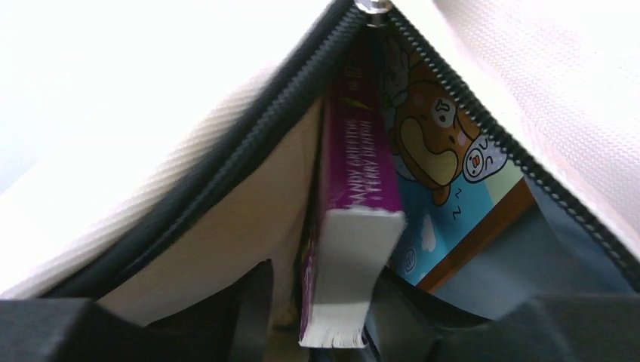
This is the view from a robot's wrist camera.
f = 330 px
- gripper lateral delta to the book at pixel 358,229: 1 cm to the right.
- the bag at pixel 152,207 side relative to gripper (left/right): Left.
